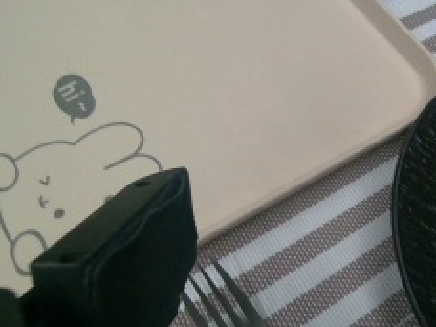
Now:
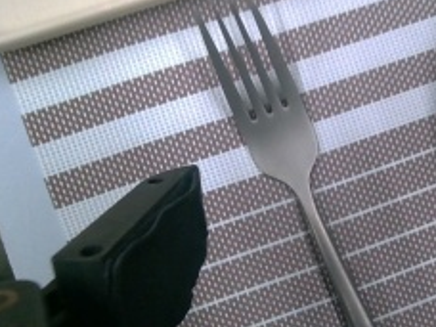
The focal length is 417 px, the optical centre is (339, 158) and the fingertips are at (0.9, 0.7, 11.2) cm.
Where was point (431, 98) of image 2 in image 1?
[369, 295]
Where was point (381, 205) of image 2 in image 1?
out of view
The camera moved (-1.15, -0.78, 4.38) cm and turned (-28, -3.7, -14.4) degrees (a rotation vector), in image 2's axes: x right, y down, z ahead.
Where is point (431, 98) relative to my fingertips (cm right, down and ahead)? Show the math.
Same point in image 1: (369, 295)
Lens distortion: small
Without the rotation = (369, 295) rotated by (28, 3.7, 14.4) degrees = (386, 95)
Shift in x = 386 − 431 = -45 px
Pixels from centre = 386 − 339 = 47 px
Depth = (focal length × move right − pixels from centre × move ahead) ÷ shift = (417 × (-1.15) − 47 × 4.38) ÷ (-45) = (-479.55 − 205.86) ÷ (-45) = -685.41 ÷ (-45) = 15.2 cm
Right of the camera = (x − centre x) × depth ÷ focal length = (431 − 339) × 15.2 ÷ 417 = 3.4 cm
Down from the camera = (y − centre y) × depth ÷ focal length = (98 − 158) × 15.2 ÷ 417 = -2.2 cm
Offset = (right, down, depth) − fingertips = (3.4, -2.2, 15.2) − (0.9, 0.7, 11.2) = (2.5, -2.9, 4.0) cm
Between the fingers? no
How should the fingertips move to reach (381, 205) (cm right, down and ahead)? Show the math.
Same point in image 1: out of view, so can't triangulate
Depth by eye ≈ 15.2 cm
Right of the camera = (x − centre x) × depth ÷ focal length = (381 − 339) × 15.2 ÷ 417 = 1.5 cm
Down from the camera = (y − centre y) × depth ÷ focal length = (205 − 158) × 15.2 ÷ 417 = 1.7 cm
Offset = (right, down, depth) − fingertips = (1.5, 1.7, 15.2) − (0.9, 0.7, 11.2) = (0.6, 1.0, 4.0) cm
Between the fingers? no
